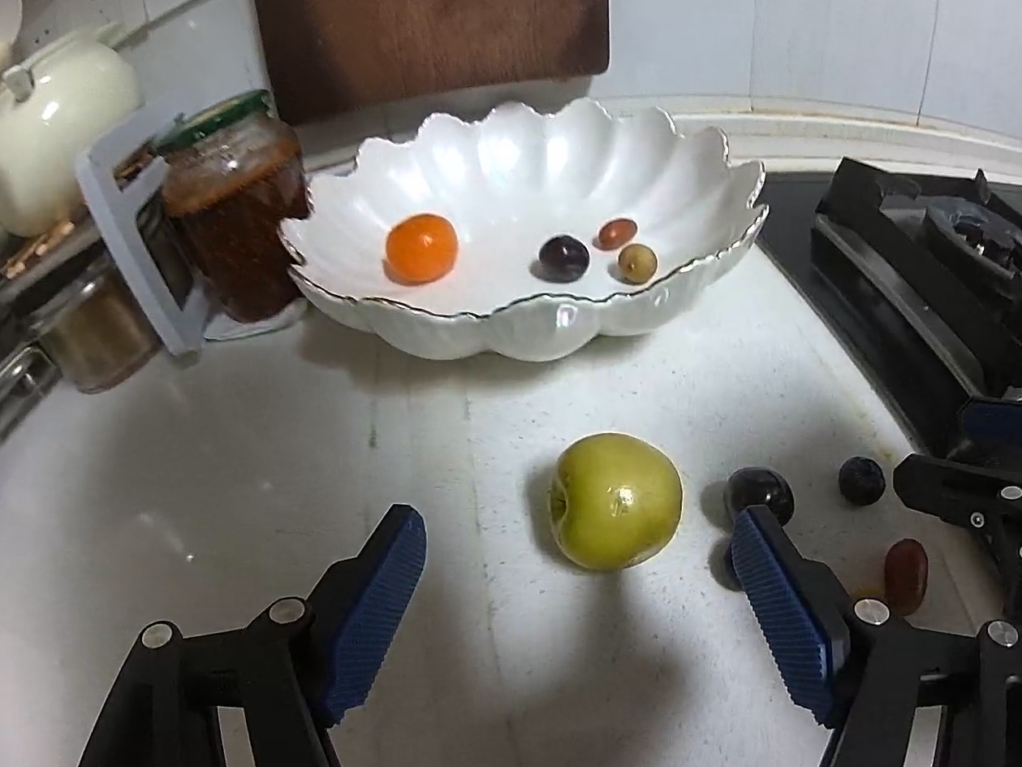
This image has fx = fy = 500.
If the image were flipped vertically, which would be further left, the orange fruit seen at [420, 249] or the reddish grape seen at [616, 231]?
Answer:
The orange fruit.
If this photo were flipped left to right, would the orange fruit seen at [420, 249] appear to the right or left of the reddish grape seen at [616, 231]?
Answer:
Right.
